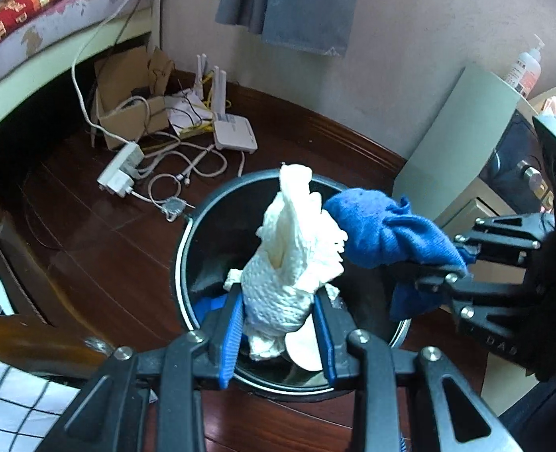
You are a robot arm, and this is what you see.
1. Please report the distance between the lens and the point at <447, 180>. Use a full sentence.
In camera coordinates, the point at <447, 180> has a depth of 338 mm.
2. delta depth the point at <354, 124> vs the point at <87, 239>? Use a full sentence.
Taking the point at <87, 239> as the reference, the point at <354, 124> is farther away by 220 mm.
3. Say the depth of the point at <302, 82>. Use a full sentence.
From where the picture was taken, the point at <302, 82> is about 607 mm away.
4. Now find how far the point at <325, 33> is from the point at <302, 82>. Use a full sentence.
The 3D distance between the point at <302, 82> and the point at <325, 33> comes to 279 mm.
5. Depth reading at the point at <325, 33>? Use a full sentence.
The distance between the lens and the point at <325, 33> is 335 mm.
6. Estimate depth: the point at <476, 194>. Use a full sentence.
The point at <476, 194> has a depth from the camera of 260 mm.
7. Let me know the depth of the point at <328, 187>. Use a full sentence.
Along the camera's viewing axis, the point at <328, 187> is 281 mm out.
